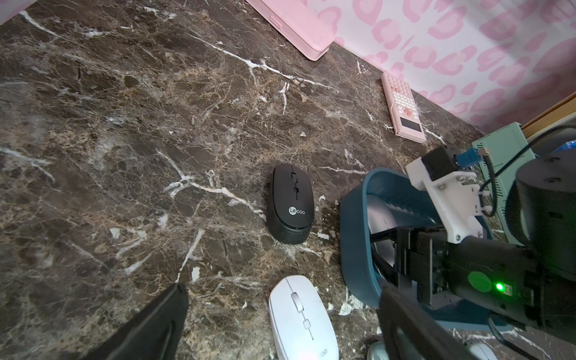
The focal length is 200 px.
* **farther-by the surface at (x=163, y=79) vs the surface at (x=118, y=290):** 9.2 centimetres.
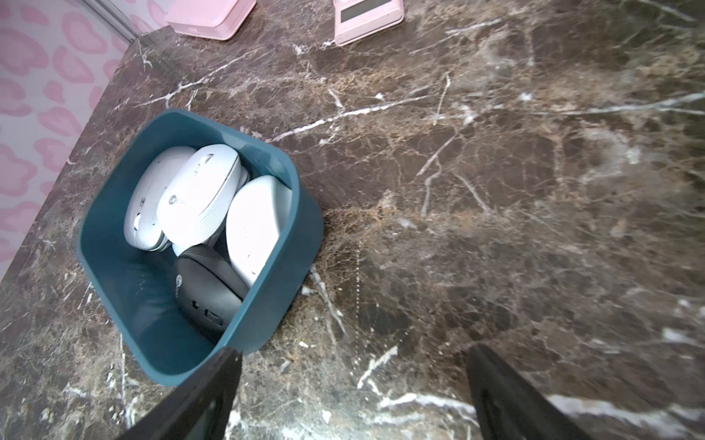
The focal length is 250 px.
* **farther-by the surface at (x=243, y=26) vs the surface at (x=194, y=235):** 18.4 centimetres.
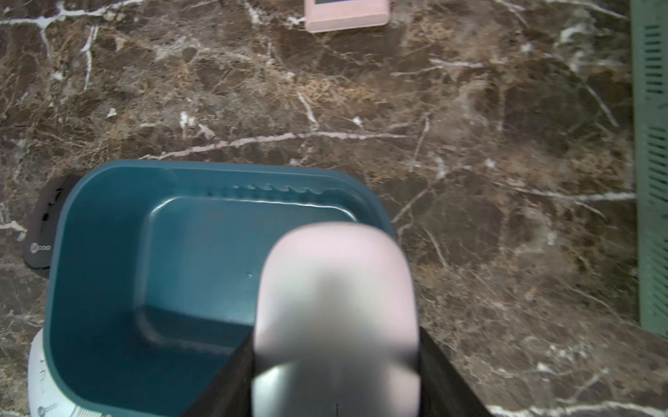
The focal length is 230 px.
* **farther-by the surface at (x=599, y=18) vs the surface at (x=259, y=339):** 13.4 centimetres.
